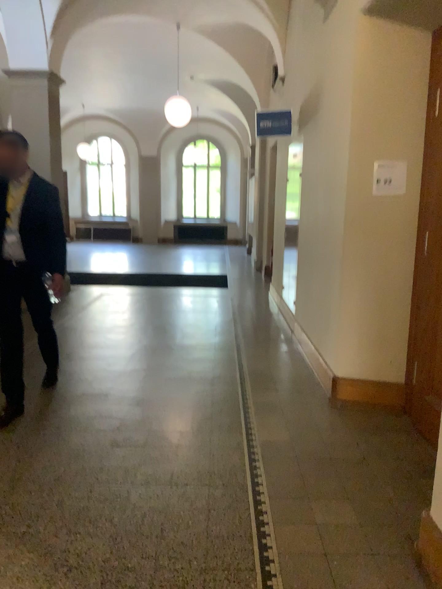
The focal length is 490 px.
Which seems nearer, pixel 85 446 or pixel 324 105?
pixel 85 446

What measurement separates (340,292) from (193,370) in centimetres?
147

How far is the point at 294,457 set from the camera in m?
2.83

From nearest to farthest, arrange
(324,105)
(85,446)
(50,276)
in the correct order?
(85,446), (50,276), (324,105)

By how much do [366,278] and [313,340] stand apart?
4.34ft

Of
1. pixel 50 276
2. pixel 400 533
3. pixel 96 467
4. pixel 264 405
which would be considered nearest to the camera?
pixel 400 533

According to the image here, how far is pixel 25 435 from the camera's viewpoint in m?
3.06

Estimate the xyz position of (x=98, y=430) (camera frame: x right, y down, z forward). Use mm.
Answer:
(-772, 908, 3139)

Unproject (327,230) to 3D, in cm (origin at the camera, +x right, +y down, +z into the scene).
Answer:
(85, -46, 391)

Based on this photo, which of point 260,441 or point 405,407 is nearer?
point 260,441

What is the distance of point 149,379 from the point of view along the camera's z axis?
4043 millimetres

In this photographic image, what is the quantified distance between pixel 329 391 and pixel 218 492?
1.47 meters

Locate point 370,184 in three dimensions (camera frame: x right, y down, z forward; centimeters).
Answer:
(102, -71, 334)

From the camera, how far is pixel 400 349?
11.4 ft

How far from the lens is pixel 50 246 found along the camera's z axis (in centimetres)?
337

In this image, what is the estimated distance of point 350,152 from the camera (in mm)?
3389

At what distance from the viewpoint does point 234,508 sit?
2344mm

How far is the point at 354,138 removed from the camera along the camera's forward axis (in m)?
3.35

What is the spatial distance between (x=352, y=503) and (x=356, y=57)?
2769 mm

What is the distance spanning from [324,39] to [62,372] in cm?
349

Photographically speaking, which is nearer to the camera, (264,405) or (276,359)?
(264,405)

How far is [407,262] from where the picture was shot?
3.38 metres

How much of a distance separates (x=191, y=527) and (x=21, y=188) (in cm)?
242
